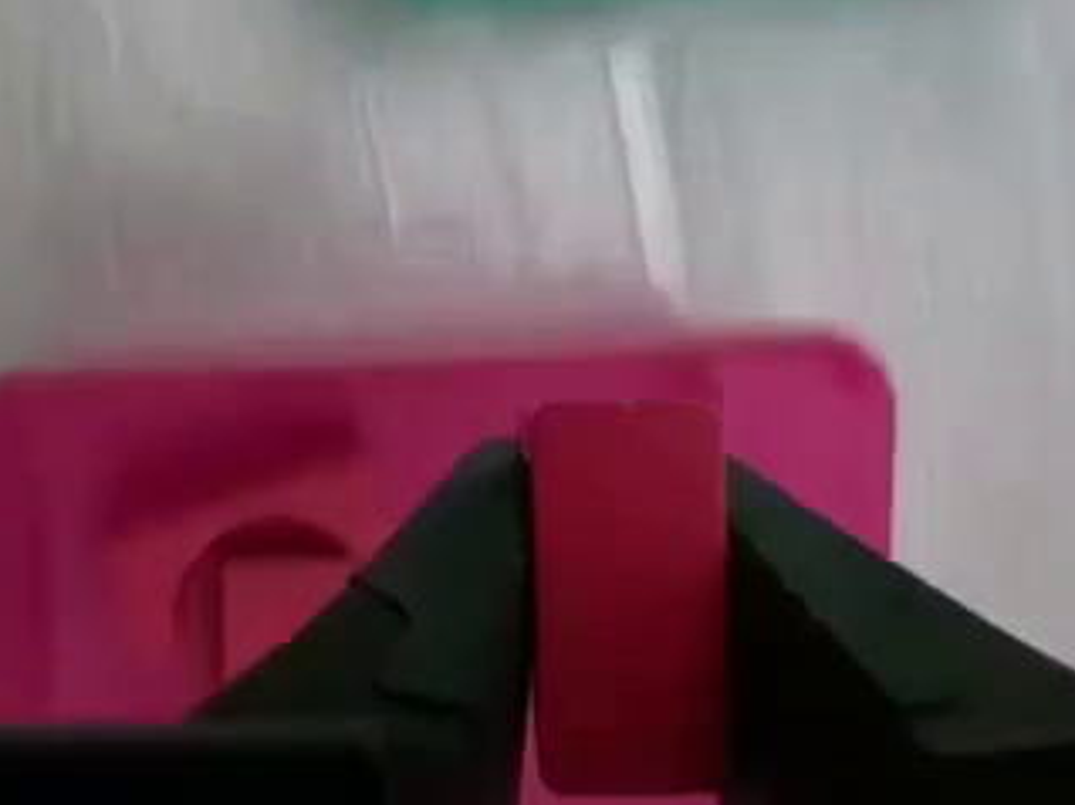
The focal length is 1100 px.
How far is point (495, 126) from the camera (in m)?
0.271
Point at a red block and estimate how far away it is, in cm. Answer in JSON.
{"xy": [627, 590], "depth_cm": 8.4}
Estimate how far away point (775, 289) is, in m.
0.291
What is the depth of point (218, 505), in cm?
24.7
